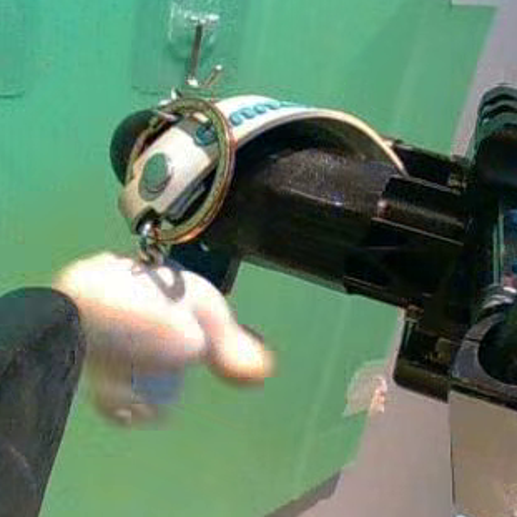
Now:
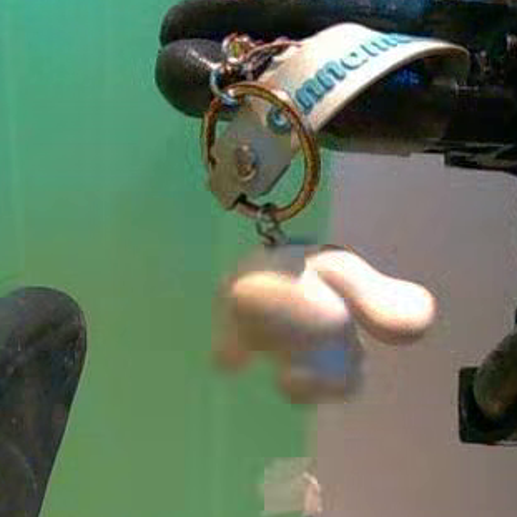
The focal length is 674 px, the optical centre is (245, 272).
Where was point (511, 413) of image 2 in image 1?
on the gripper
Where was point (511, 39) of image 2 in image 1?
moved
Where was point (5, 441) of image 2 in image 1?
on the gripper
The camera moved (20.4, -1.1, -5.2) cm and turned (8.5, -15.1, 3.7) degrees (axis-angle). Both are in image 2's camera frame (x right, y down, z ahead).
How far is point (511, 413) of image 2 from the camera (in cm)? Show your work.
Same point in image 1: it moves with the camera, so can't triangulate
Estimated depth ≈ 9.5 cm
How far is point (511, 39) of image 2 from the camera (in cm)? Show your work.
Same point in image 1: it moved, so can't triangulate
Estimated depth ≈ 13.4 cm
